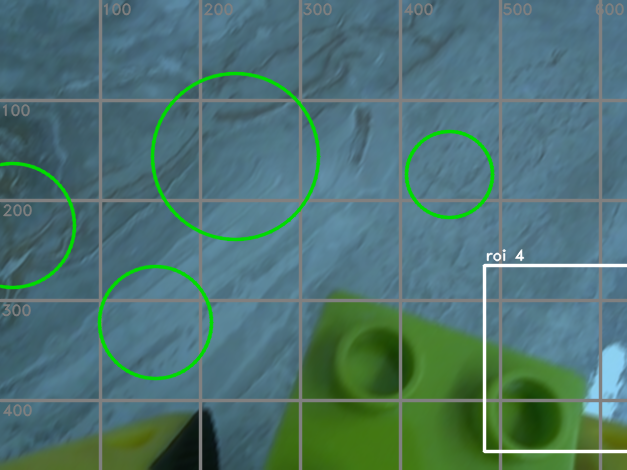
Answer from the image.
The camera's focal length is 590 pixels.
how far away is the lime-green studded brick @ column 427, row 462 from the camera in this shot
5.9 centimeters.
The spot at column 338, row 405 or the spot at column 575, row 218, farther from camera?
The spot at column 575, row 218.
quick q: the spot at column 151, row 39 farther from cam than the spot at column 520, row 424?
Yes.
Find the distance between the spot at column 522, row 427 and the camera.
6.2 centimeters.
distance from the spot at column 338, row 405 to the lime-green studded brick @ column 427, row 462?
1.1 centimeters.
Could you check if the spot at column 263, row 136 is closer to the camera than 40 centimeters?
Yes.
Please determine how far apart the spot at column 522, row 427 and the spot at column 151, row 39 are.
19.6 centimeters.
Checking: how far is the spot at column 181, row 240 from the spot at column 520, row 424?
13.7 centimeters.
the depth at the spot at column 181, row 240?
18.3 centimeters.
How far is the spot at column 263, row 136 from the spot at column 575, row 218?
11.1 centimeters.
